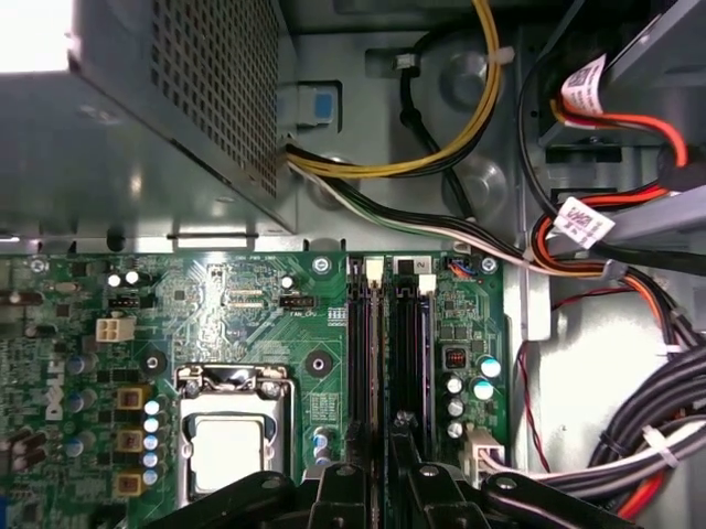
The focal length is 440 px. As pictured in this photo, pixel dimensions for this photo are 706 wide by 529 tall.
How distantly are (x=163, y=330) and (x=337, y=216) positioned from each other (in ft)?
0.309

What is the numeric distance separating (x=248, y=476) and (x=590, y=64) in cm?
15.2

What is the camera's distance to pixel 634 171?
194 millimetres

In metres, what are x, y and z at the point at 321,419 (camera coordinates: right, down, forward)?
(-0.013, 0.065, 0.190)

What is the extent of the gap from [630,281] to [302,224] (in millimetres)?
136

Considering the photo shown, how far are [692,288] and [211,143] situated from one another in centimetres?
15.7

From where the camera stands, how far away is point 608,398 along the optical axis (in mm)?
199

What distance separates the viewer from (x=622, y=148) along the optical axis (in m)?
0.195

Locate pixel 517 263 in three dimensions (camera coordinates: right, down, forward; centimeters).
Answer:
(6.8, -0.3, 17.9)

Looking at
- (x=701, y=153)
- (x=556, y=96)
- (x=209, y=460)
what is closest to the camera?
(x=701, y=153)

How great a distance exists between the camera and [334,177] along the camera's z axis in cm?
18.6

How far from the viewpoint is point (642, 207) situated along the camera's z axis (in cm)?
10.9

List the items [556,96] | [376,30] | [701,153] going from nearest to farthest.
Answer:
[701,153] → [556,96] → [376,30]

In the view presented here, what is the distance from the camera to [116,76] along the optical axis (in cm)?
6.5

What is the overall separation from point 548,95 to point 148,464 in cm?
21.8

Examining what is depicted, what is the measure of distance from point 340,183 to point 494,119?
0.081m

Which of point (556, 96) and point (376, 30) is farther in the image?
point (376, 30)

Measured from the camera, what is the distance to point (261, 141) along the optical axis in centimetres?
14.9

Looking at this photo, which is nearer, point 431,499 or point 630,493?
point 431,499

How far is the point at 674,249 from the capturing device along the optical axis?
12.5 cm

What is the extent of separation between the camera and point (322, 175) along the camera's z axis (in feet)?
0.611

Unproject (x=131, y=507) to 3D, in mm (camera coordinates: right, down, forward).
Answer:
(-98, 106, 193)

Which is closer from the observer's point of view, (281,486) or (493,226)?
(281,486)
